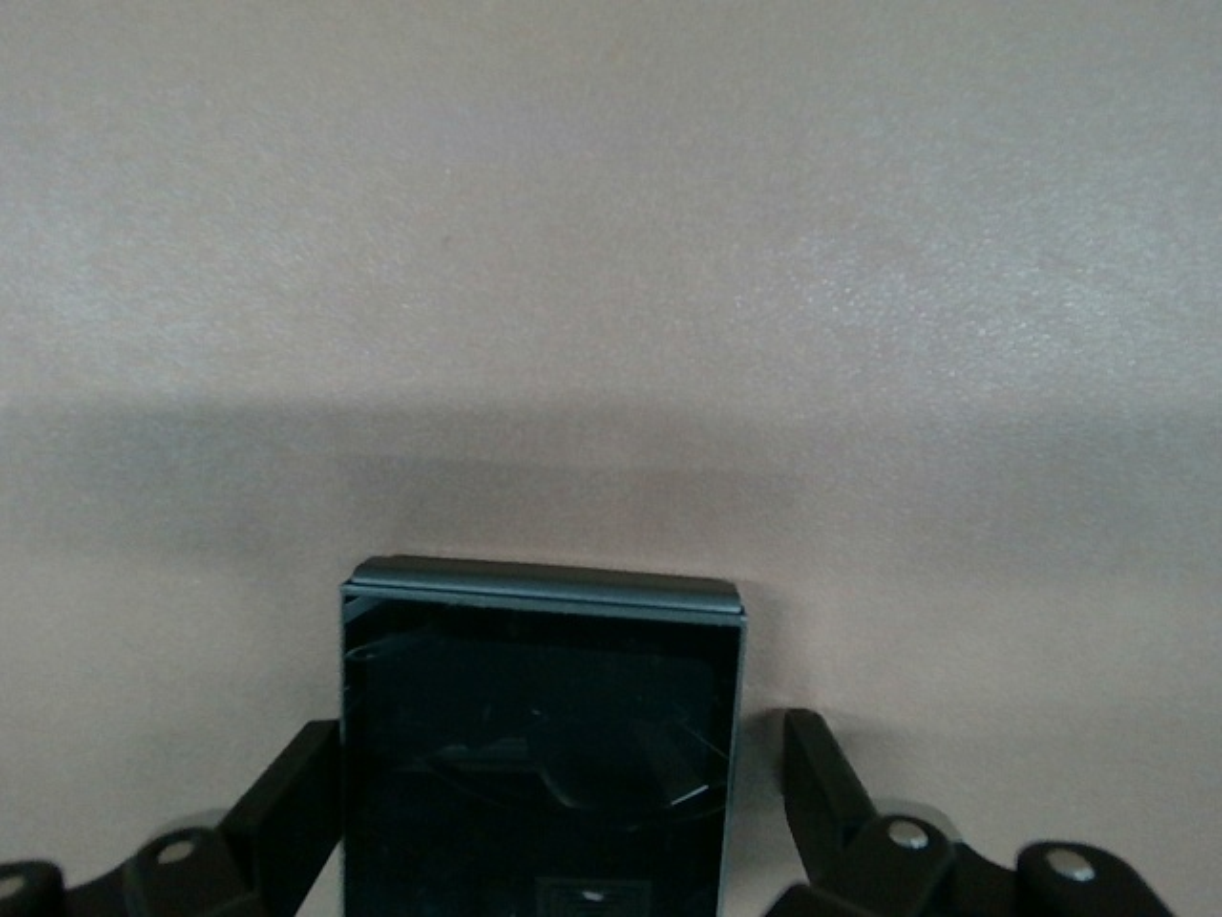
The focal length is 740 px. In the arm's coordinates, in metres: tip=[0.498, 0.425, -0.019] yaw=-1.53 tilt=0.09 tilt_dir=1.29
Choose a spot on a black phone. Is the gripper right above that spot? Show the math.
Black phone: pixel (541, 726)
Where the gripper would land: (566, 730)
Error right in the picture ≈ 0.001 m
Error up in the picture ≈ 0.016 m
Picture right, in the arm's axes = (cos(yaw), sin(yaw)) = (cos(-1.53), sin(-1.53)) = (0.041, -0.999)
Picture up, in the arm's axes = (-sin(yaw), cos(yaw)) = (0.999, 0.041)
Move = error right × picture right + error up × picture up = 0.001 × (0.041, -0.999) + 0.016 × (0.999, 0.041) = (0.016, 0.000) m
New position = tip + move = (0.498, 0.425) + (0.016, 0.000) = (0.514, 0.425) m
Length of the move = √(0.016² + 0.000²) = 0.016 m
Lined up (within 0.02 m)? 0.016 < 0.02, so yes
